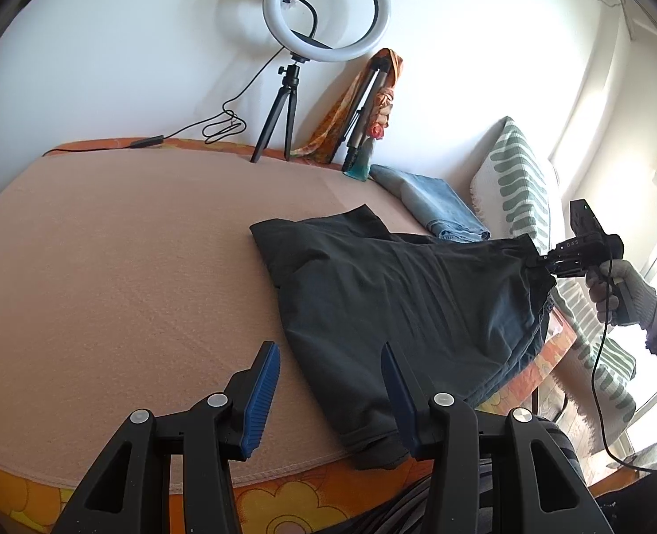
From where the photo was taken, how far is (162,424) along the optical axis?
0.062 metres

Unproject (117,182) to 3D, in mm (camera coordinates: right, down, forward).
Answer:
(-301, -124, 287)

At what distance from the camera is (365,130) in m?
0.557

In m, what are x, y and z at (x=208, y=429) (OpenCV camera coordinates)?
(-0.033, 0.045, 0.060)

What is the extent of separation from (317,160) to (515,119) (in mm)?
837

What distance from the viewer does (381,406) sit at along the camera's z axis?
0.156m

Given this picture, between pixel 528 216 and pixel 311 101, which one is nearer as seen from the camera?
pixel 311 101

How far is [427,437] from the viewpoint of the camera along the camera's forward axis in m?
0.061

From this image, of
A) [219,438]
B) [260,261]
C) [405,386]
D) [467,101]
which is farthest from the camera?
[467,101]

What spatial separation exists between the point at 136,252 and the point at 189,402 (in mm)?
160

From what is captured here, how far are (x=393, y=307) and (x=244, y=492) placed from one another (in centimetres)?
19.5

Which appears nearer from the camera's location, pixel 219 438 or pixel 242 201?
pixel 219 438

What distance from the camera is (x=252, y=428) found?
6.8 cm

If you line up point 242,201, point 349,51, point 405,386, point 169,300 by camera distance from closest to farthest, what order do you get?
point 405,386
point 169,300
point 242,201
point 349,51

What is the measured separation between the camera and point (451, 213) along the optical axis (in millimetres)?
620

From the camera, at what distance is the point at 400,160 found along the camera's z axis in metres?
0.756

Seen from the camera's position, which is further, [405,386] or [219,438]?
[405,386]

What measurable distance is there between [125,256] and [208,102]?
0.434 meters

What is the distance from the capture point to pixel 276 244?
0.886 ft

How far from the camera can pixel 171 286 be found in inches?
8.03

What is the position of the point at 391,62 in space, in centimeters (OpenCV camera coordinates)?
(13.6, -45.2, 46.2)

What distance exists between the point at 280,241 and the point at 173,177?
0.226 meters

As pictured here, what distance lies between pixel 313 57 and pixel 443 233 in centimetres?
44.1
